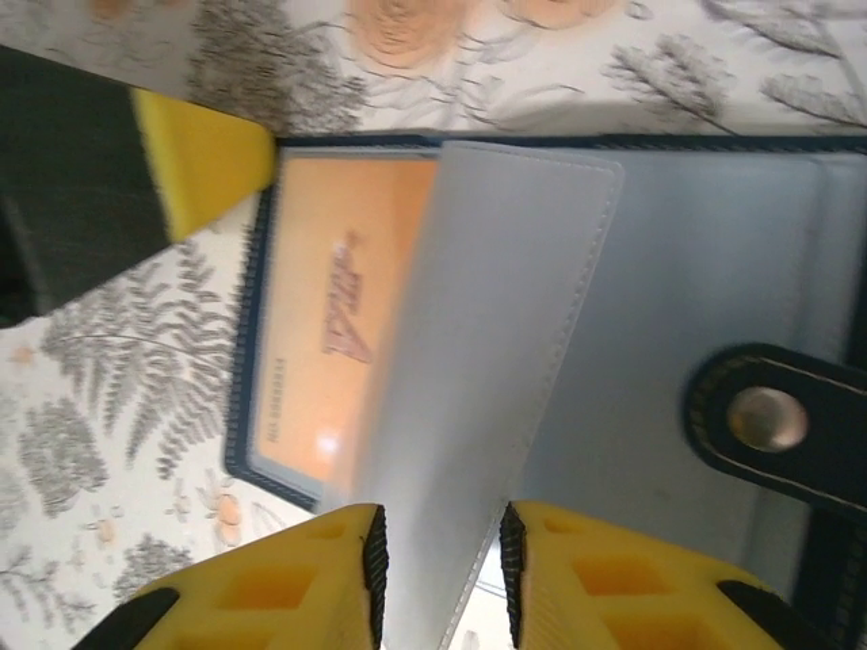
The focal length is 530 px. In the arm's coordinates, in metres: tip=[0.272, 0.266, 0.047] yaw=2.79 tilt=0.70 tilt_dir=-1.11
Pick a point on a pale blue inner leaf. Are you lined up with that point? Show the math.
Pale blue inner leaf: at (503, 325)
Spot straight below the gripper: (513, 483)
Offset right in the picture ≈ -0.001 m
Offset up in the picture ≈ 0.036 m
Picture right, in the arm's axes = (cos(yaw), sin(yaw)) = (cos(2.79), sin(2.79)) = (-0.939, 0.344)
Picture up, in the arm's axes = (-sin(yaw), cos(yaw)) = (-0.344, -0.939)
Move = offset right × picture right + offset up × picture up = -0.001 × (-0.939, 0.344) + 0.036 × (-0.344, -0.939) = (-0.011, -0.034) m
New position = tip + move = (0.272, 0.266) + (-0.011, -0.034) = (0.261, 0.232) m
Length of the move = √((-0.011)² + (-0.034)²) = 0.036 m
Lined up (within 0.02 m)? 0.036 ≥ 0.02, so no
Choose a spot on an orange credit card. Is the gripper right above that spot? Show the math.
Orange credit card: at (339, 299)
Spot straight below the gripper: (513, 483)
Offset right in the picture ≈ -0.052 m
Offset up in the picture ≈ 0.044 m
Picture right, in the arm's axes = (cos(yaw), sin(yaw)) = (cos(2.79), sin(2.79)) = (-0.939, 0.344)
Picture up, in the arm's axes = (-sin(yaw), cos(yaw)) = (-0.344, -0.939)
Move = offset right × picture right + offset up × picture up = -0.052 × (-0.939, 0.344) + 0.044 × (-0.344, -0.939) = (0.034, -0.059) m
New position = tip + move = (0.272, 0.266) + (0.034, -0.059) = (0.306, 0.207) m
Length of the move = √(0.034² + (-0.059)²) = 0.068 m
Lined up (within 0.02 m)? 0.068 ≥ 0.02, so no
